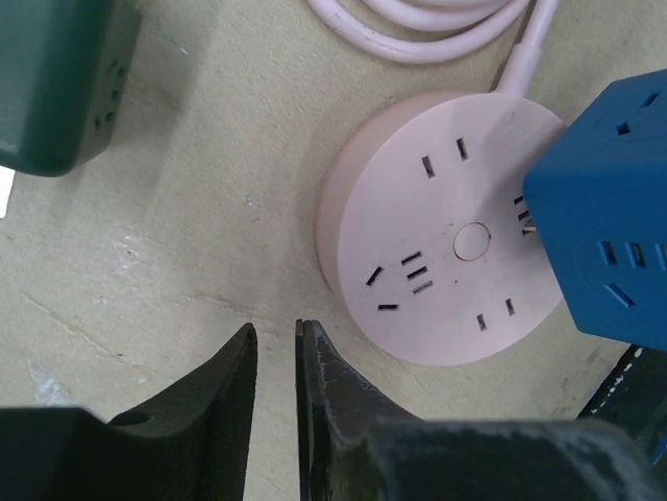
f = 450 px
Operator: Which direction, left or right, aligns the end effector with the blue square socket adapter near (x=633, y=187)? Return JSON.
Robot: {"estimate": "right"}
